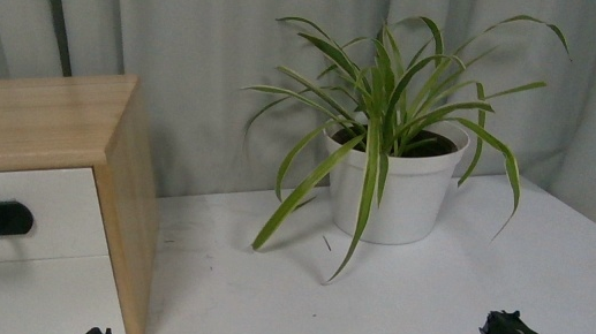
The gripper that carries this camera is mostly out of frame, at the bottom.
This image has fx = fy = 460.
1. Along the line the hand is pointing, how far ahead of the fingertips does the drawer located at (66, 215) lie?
roughly 242 millimeters
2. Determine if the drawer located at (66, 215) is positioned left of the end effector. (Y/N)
Y
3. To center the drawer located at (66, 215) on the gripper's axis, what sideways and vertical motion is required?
left: 145 millimeters; down: 105 millimeters
